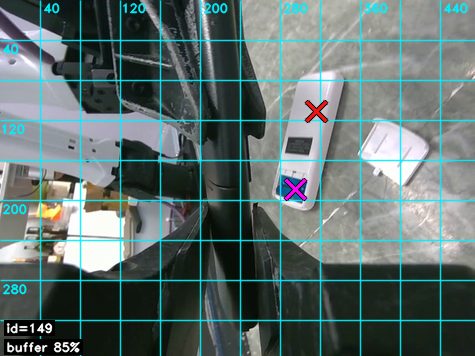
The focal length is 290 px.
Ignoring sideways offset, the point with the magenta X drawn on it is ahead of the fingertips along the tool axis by 9.2 cm.
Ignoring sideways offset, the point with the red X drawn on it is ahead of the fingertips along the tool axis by 14.1 cm.
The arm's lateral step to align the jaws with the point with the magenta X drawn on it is 5.6 cm to the right.
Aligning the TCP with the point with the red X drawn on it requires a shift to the right.
